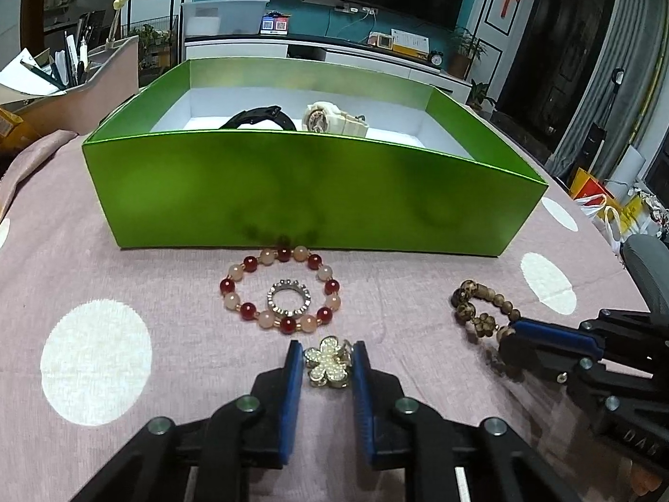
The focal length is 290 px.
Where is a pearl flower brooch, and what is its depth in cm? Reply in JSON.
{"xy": [328, 367], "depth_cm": 12.5}
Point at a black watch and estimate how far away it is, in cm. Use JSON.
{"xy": [259, 117], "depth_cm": 15.8}
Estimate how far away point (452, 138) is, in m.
0.254
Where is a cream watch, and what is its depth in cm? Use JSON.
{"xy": [333, 120], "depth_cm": 23.1}
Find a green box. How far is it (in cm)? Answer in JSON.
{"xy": [307, 191], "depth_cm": 14.0}
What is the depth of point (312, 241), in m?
0.168
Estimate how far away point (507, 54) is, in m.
1.714
